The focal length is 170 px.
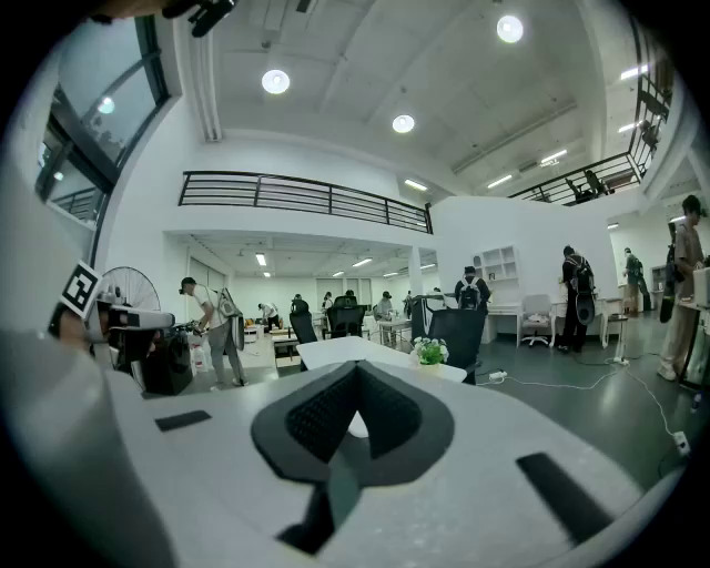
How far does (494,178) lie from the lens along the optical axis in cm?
524.1

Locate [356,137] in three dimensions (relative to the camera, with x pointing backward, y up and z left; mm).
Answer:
(-3829, 3949, -10)

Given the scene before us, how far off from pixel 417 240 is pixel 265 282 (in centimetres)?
599.7

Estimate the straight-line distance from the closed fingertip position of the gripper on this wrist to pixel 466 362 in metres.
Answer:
1.261

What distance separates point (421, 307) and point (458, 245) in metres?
1.951

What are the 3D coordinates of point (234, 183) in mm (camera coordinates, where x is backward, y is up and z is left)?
(-2681, 1935, 2479)

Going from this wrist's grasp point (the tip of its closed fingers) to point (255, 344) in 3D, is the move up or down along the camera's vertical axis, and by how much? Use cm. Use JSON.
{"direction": "down", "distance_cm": 219.8}

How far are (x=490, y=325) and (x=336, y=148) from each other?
5.553 metres

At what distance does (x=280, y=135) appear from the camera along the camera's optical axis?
3.054 m

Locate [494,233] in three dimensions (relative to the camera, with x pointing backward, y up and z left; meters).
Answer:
(-2.945, 0.974, -2.990)

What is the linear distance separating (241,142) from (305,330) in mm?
4534

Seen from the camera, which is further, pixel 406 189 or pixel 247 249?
pixel 406 189

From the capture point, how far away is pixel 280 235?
297.0cm

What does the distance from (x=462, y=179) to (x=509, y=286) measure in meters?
5.723

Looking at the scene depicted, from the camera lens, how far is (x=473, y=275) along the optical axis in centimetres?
253.8

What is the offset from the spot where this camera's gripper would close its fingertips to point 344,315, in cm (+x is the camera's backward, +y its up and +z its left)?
(-206.1, -44.0, 15.0)

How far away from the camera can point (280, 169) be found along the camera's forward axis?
320.3cm

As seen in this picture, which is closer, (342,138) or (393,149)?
(342,138)

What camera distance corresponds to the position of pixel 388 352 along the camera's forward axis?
3.579 ft

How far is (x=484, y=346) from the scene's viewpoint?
2710mm

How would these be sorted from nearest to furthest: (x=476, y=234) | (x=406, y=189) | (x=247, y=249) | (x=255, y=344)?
(x=476, y=234) → (x=247, y=249) → (x=255, y=344) → (x=406, y=189)

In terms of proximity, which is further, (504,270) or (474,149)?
(474,149)

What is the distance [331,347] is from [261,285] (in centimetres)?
635.6

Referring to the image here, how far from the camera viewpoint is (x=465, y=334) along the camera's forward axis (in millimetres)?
1068

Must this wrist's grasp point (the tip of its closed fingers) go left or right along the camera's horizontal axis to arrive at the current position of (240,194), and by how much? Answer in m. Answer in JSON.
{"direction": "left", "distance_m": 2.313}

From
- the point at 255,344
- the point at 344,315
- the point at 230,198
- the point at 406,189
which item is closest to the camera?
the point at 344,315

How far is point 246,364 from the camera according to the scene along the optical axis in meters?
3.097
